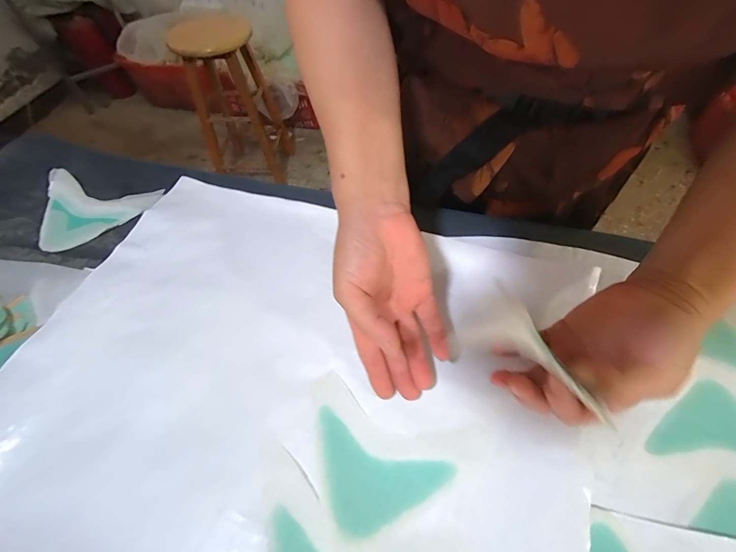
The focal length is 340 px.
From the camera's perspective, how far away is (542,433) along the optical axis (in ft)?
0.93

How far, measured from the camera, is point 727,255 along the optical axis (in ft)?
0.77

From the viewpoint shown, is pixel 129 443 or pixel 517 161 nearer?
pixel 129 443

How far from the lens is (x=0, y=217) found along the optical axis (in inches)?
18.51

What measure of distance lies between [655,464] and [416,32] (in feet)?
1.36

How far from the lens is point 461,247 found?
1.238ft

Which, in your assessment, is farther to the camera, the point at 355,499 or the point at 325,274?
the point at 325,274

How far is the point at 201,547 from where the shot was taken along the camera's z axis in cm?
24.7

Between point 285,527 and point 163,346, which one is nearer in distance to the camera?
point 285,527

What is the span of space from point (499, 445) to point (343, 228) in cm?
22.1

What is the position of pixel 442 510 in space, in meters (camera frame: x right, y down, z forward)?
(0.058, 0.182, 0.262)

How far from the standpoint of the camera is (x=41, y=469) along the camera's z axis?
0.27 metres

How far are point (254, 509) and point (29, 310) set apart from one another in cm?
34.8

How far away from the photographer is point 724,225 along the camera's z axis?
0.776ft

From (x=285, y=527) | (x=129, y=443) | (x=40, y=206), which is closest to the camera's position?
(x=285, y=527)

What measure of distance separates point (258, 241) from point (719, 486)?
1.570 feet

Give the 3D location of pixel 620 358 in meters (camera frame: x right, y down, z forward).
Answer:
(0.174, 0.057, 0.234)

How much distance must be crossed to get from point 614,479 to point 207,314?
1.301 ft

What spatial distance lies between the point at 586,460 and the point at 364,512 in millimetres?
181

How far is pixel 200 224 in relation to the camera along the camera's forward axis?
41.3 centimetres

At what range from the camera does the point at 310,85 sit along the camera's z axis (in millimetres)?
287

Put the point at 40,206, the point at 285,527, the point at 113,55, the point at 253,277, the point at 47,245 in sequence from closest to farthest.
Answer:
1. the point at 285,527
2. the point at 253,277
3. the point at 47,245
4. the point at 40,206
5. the point at 113,55

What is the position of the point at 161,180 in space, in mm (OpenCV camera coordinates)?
(-296, -138, 486)
